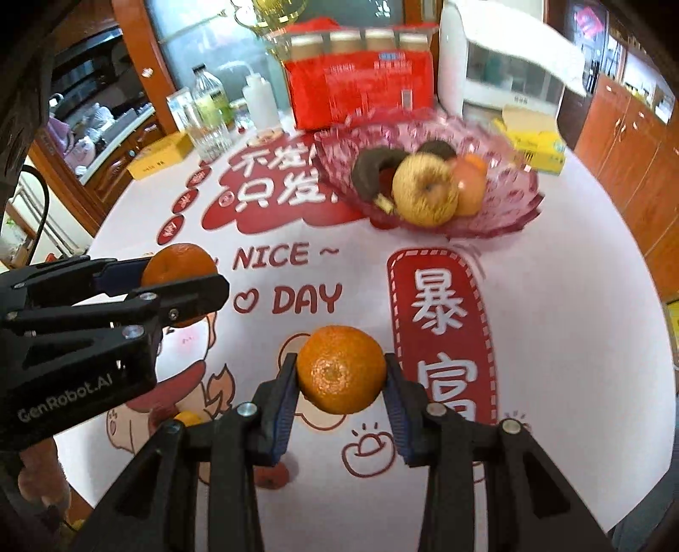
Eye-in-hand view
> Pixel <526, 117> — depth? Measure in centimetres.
28.5 cm from the camera.
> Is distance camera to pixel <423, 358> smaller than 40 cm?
yes
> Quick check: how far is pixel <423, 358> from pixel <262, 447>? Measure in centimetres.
Estimated: 17.5 cm.
